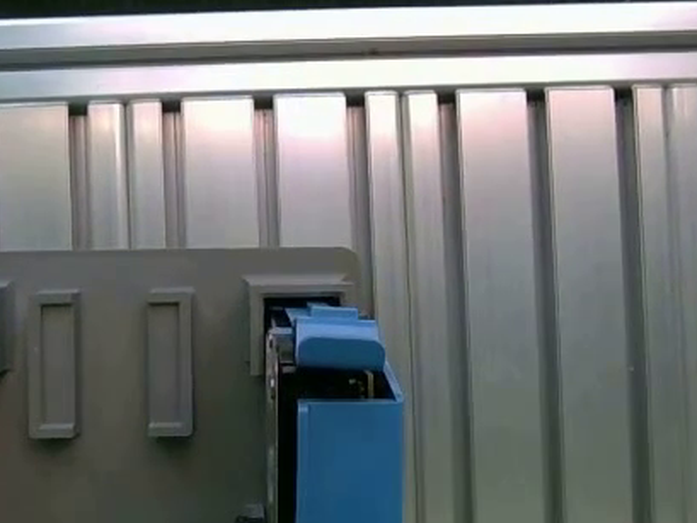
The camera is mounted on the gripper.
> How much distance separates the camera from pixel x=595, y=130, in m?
0.306 m
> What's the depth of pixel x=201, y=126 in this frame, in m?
0.282 m
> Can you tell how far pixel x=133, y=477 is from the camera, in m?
0.269 m
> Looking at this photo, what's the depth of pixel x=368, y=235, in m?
0.293 m
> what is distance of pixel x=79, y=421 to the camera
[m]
0.263 m
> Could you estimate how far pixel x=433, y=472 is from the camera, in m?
0.295 m
